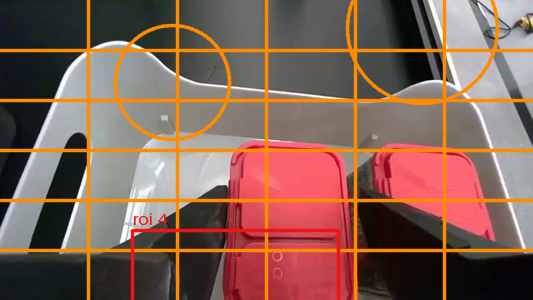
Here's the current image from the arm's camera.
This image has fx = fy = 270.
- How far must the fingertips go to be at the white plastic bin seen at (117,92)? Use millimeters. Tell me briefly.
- Roughly 101 millimetres.
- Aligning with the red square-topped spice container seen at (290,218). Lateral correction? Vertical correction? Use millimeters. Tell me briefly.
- It needs 3 millimetres left and 0 millimetres down.
